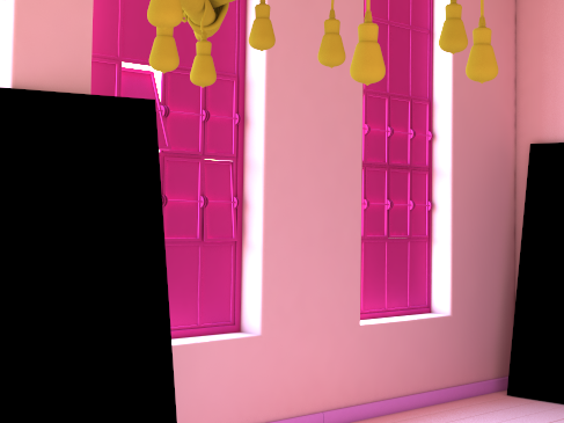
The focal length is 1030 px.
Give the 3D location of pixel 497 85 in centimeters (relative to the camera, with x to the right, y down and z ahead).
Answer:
(193, -114, 933)

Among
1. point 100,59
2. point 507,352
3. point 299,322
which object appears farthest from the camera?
point 507,352

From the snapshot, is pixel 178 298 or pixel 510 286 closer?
pixel 178 298

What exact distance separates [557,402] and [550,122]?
7.98 ft

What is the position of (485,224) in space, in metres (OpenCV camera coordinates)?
(1.78, 0.10, 9.20)

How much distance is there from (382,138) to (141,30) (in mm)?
2635

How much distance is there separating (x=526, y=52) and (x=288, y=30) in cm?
314

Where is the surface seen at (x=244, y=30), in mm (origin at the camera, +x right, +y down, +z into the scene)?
(-260, -1276, 7192)

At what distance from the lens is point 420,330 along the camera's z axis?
848cm

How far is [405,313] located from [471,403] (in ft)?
2.97

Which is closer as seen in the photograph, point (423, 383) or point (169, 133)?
point (169, 133)

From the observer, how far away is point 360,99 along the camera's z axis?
25.8 ft

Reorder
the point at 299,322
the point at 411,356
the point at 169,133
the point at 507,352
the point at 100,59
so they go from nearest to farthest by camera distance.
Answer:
the point at 100,59 → the point at 169,133 → the point at 299,322 → the point at 411,356 → the point at 507,352

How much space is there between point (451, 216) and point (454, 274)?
49cm

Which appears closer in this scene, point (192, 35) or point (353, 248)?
point (192, 35)

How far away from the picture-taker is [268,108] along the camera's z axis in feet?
23.3

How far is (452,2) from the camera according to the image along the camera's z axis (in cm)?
367

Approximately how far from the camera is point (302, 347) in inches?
291

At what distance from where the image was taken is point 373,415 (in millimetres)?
7972

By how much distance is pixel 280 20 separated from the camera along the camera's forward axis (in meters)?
7.17

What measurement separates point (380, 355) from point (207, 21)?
457 cm

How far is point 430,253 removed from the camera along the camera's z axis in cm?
892

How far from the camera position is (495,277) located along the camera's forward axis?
30.5ft
